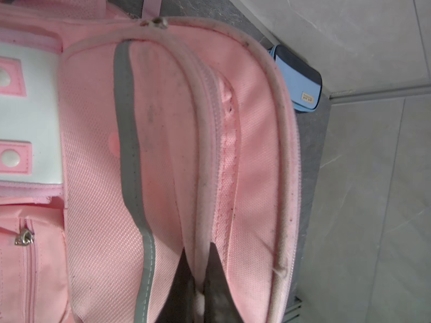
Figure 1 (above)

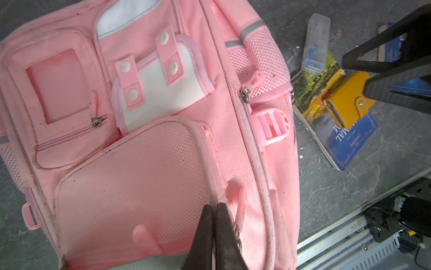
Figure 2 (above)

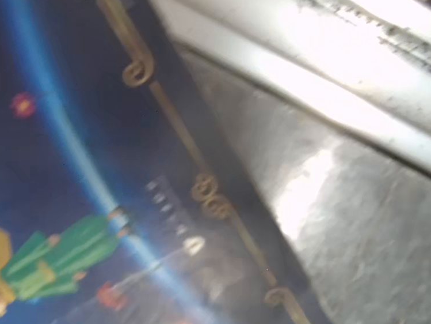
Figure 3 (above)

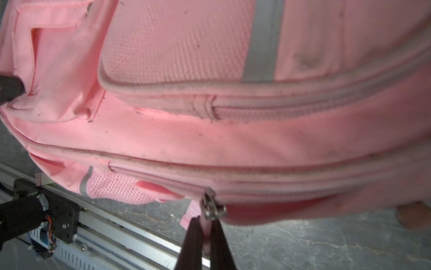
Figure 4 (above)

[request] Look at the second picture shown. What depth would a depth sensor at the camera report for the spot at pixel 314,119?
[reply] about 0.320 m
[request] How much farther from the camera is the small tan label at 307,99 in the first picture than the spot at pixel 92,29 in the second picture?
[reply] 0.316 m
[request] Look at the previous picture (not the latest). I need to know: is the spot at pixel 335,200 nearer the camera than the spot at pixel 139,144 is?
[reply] no
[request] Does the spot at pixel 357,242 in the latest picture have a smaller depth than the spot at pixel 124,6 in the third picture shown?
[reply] no
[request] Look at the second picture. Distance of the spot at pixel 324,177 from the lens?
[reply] about 0.336 m
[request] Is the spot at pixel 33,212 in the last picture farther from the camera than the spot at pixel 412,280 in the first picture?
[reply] no
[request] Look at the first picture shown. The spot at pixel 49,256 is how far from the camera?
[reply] about 0.159 m
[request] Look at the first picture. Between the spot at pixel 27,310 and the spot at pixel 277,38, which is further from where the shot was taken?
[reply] the spot at pixel 277,38
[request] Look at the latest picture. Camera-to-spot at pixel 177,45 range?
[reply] about 0.077 m
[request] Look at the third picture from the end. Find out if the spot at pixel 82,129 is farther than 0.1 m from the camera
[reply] yes
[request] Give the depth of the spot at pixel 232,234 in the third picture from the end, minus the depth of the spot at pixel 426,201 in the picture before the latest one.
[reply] -0.064 m
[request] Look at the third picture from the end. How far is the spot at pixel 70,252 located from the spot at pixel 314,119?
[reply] about 0.417 m
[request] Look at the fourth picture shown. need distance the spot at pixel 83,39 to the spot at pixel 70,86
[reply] about 0.036 m
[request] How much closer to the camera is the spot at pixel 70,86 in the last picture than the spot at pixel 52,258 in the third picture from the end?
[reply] 0.126 m
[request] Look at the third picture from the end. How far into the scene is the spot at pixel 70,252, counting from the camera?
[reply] about 0.153 m
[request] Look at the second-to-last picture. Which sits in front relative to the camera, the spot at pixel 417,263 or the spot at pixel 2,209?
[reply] the spot at pixel 2,209
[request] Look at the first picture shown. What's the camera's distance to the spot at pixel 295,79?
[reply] about 0.469 m
